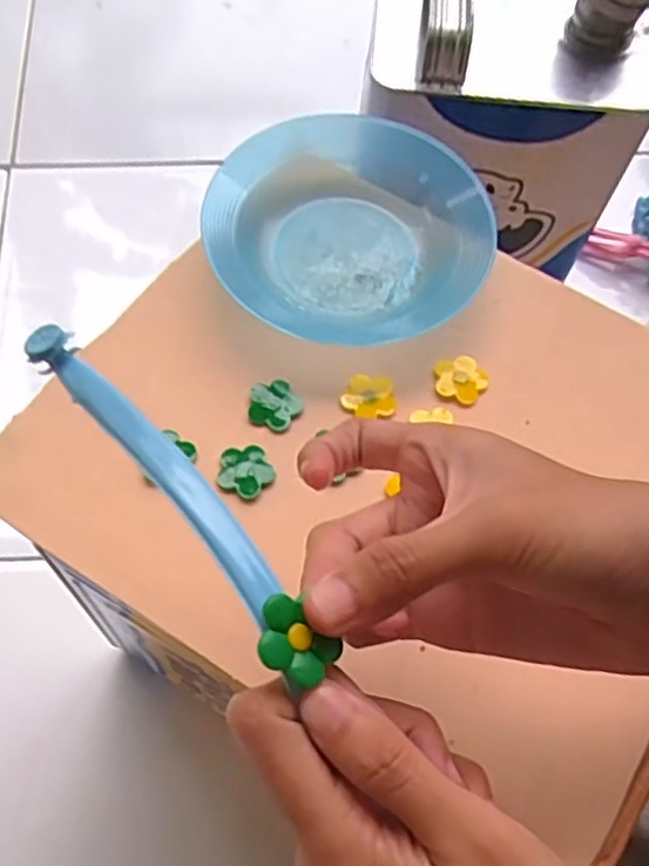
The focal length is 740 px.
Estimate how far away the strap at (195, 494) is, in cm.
20.2
